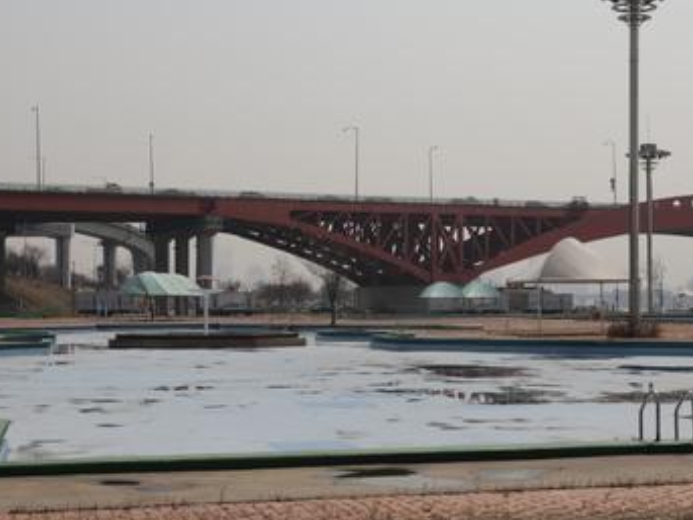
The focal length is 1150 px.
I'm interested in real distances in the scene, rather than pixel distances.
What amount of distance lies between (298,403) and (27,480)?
36.5ft

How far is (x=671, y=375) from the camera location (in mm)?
28560

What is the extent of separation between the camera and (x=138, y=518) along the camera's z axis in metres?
8.96

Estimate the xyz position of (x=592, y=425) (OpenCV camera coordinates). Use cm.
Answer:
(390, 263, 1796)

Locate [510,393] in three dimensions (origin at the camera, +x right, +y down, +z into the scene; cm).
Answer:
(342, 279, 2382)

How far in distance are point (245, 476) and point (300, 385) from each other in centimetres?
1503

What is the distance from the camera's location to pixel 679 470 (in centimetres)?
1130

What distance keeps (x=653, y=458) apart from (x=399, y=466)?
277cm

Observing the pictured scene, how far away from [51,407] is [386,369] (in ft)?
39.1

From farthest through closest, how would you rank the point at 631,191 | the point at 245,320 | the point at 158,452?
the point at 245,320 > the point at 631,191 > the point at 158,452

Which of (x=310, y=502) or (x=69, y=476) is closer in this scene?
(x=310, y=502)

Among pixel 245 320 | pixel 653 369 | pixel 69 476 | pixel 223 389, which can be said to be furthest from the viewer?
pixel 245 320

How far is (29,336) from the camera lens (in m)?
48.8

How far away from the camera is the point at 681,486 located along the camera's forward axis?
1025cm

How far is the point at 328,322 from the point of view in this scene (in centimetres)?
7550

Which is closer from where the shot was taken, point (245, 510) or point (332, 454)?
point (245, 510)

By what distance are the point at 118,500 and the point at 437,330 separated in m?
46.1

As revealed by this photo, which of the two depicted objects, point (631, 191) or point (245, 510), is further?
point (631, 191)

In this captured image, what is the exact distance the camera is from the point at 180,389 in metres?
25.7

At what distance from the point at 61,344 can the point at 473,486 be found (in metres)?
39.1

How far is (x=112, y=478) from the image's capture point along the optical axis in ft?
37.4

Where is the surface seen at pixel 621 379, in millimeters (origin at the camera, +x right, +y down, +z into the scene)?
(6641, 2886, 27370)

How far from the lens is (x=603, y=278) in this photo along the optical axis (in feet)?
158
